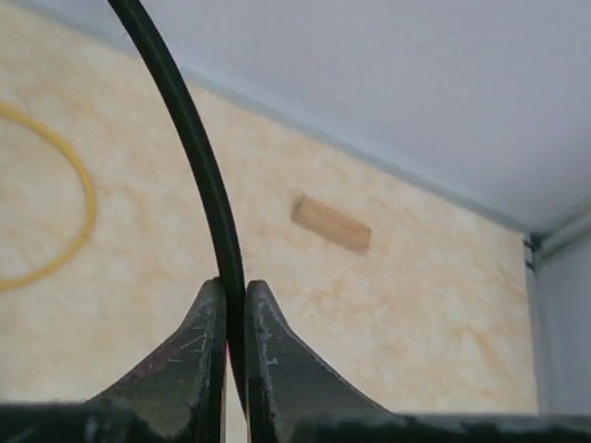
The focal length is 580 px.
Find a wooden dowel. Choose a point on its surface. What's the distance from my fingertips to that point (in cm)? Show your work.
Where the fingertips would meet: pixel (240, 292), depth ≈ 14.9 cm
Wooden dowel: pixel (331, 224), depth ≈ 54.9 cm
Ahead = object depth − fingertip depth = 54.9 − 14.9 = 40.0 cm
Right of the fingertips ≈ 7.5 cm
Down from the fingertips ≈ -0.9 cm
Straight-line distance = √(ahead² + right² + down²) = √(40.0² + 7.5² + (-0.9)²) = 40.7 cm
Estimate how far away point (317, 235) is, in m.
0.550
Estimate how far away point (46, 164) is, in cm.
47.6
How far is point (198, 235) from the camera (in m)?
0.498
